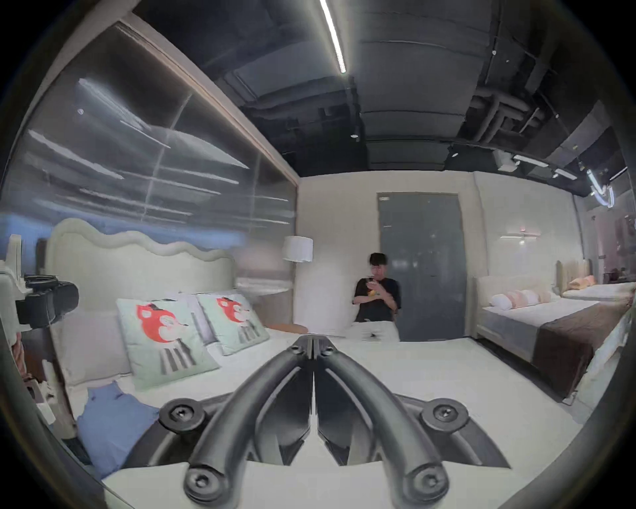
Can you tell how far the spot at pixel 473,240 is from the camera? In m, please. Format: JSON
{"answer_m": 2.373}

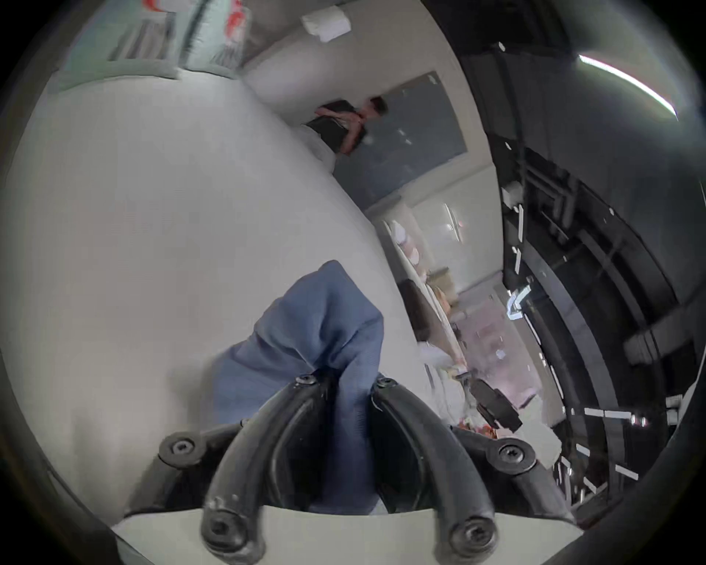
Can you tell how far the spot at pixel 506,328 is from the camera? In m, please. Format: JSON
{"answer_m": 5.611}

